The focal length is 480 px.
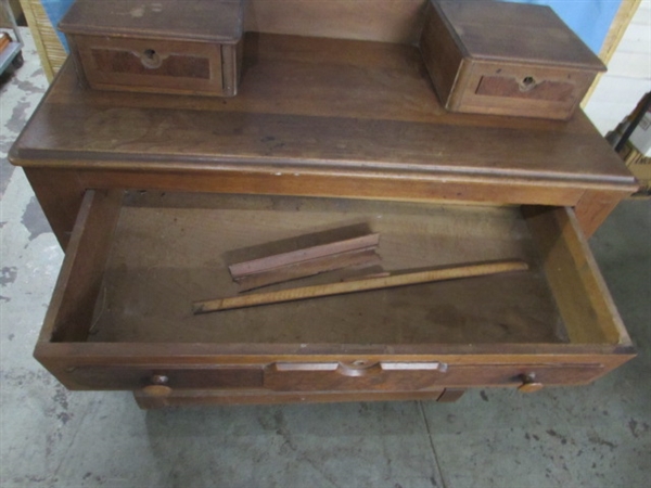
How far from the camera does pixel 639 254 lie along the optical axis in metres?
1.60

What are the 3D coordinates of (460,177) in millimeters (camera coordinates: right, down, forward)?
(230, -113, 820)

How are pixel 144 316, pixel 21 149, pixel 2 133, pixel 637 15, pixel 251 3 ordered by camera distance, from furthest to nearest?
pixel 2 133 > pixel 637 15 > pixel 251 3 > pixel 144 316 > pixel 21 149

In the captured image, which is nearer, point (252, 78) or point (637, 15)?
point (252, 78)

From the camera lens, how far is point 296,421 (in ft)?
3.70

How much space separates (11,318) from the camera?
1.22 metres

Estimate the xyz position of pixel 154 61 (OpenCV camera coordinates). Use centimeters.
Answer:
(-29, -31, 82)

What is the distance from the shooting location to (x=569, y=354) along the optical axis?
749mm

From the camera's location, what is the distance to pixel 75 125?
30.8 inches

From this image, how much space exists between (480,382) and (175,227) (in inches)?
26.3

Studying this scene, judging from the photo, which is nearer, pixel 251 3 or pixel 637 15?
pixel 251 3

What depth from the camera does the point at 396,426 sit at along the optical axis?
1.14m

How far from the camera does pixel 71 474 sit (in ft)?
3.30

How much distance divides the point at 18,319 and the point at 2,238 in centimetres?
31

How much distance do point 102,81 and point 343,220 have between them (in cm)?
55

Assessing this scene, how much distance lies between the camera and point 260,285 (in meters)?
0.95

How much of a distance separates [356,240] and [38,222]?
1005mm

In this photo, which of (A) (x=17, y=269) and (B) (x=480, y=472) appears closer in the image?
(B) (x=480, y=472)

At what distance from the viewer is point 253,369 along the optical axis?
0.73 m

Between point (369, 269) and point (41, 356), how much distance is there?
601mm

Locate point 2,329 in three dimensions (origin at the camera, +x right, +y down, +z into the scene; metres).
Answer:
(-0.81, 0.21, 1.20)

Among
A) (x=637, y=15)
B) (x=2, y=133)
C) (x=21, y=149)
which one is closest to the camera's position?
(x=21, y=149)

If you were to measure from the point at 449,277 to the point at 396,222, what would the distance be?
19 cm
